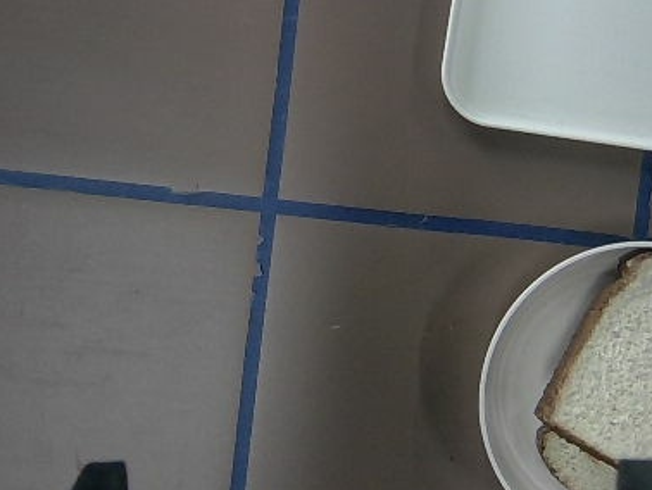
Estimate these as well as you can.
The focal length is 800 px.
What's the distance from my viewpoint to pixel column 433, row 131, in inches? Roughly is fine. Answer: 20
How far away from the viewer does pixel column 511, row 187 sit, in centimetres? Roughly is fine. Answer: 52
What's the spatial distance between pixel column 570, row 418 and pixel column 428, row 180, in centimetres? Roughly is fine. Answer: 17
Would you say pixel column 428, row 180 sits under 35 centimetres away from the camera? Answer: no
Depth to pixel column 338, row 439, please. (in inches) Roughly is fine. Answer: 21
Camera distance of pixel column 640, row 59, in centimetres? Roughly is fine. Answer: 51
